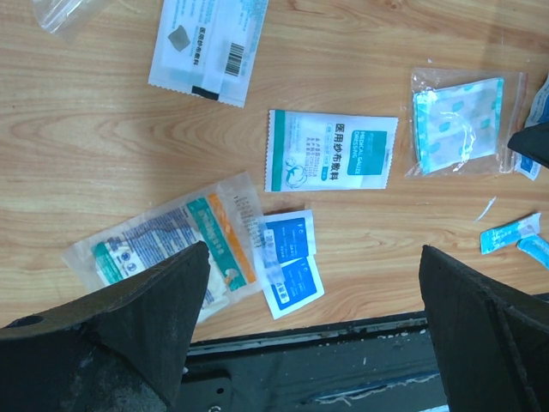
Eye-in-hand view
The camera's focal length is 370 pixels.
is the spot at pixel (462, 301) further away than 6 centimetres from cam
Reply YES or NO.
YES
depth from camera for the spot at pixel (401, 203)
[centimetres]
approx. 31.7 centimetres
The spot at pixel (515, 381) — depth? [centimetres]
approx. 7.3 centimetres
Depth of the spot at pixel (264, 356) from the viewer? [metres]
approx. 0.333 metres
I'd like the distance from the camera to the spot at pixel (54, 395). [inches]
approx. 2.6 inches
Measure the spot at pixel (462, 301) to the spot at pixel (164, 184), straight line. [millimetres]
approx. 209 millimetres
